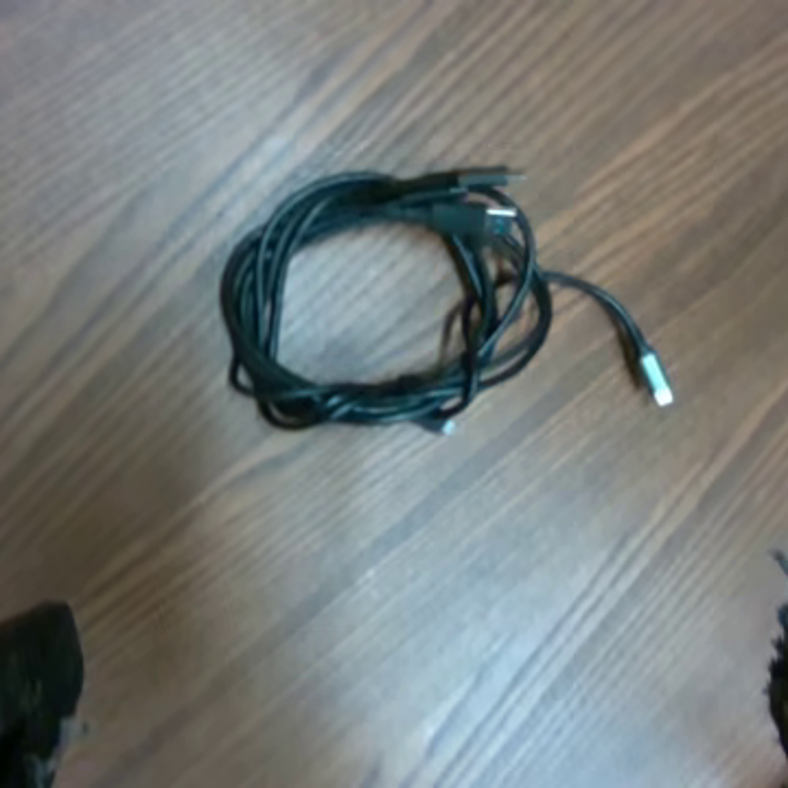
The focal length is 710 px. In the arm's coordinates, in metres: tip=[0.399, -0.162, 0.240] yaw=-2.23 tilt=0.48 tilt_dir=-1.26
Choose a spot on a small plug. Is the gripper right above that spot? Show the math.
Small plug: at (655, 375)
Going straight down, the gripper lands at: (283, 435)
Gap right in the image: about 0.191 m
Gap up in the image: about 0.028 m
Image right, in the arm's axes = (cos(yaw), sin(yaw)) = (cos(-2.23), sin(-2.23)) = (-0.612, -0.790)
Image up, in the arm's axes = (-sin(yaw), cos(yaw)) = (0.790, -0.612)
Move = gap right * image right + gap up * image up = 0.191 * (-0.612, -0.790) + 0.028 * (0.790, -0.612) = (-0.095, -0.168) m
Target = tip + move = (0.399, -0.162) + (-0.095, -0.168) = (0.304, -0.330) m
Distance to move = sqrt((-0.095)^2 + (-0.168)^2) = 0.193 m
Lined up (within 0.02 m)? 0.193 >= 0.02, so no
